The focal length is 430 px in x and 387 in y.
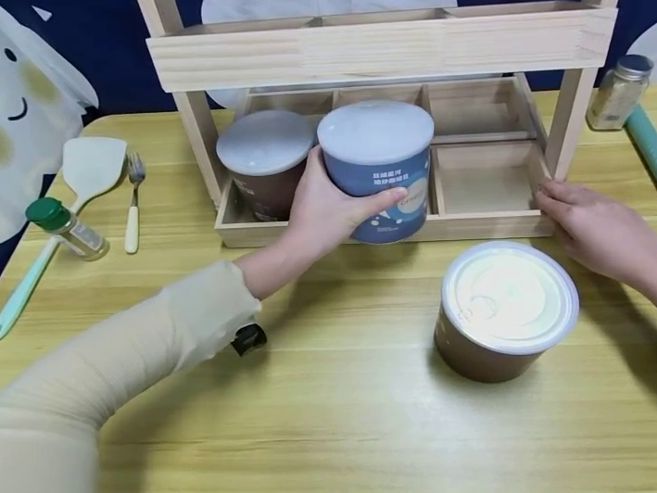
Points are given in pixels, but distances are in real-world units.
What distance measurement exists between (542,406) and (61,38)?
0.801 meters

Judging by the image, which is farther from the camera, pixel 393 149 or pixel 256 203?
pixel 256 203

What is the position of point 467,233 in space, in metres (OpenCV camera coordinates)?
(0.165, -0.017, 0.503)

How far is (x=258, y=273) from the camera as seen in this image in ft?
1.221

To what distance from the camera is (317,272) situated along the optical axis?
52.1 centimetres

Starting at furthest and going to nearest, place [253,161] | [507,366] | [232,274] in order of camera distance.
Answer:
[253,161] → [507,366] → [232,274]

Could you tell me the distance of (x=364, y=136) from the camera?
38.1 centimetres

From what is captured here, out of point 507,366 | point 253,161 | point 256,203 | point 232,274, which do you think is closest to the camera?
point 232,274

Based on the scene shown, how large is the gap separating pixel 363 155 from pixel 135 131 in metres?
0.515

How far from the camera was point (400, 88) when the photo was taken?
61.5cm

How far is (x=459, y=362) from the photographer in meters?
0.419

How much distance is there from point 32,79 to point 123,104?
0.389 feet

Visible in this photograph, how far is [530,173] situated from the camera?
540 mm

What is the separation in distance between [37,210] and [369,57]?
15.71 inches

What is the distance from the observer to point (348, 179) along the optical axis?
1.282ft

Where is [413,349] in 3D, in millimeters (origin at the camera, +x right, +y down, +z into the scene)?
(90, 120, 451)

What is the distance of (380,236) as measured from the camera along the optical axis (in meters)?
0.442

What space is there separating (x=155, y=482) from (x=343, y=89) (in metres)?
0.562

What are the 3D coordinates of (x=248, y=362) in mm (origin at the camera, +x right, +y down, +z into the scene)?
(-83, 135, 467)

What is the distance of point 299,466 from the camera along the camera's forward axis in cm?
40.8

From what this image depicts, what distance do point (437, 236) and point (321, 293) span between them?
156mm

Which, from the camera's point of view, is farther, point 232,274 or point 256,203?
point 256,203

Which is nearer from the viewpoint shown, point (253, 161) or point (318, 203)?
point (318, 203)
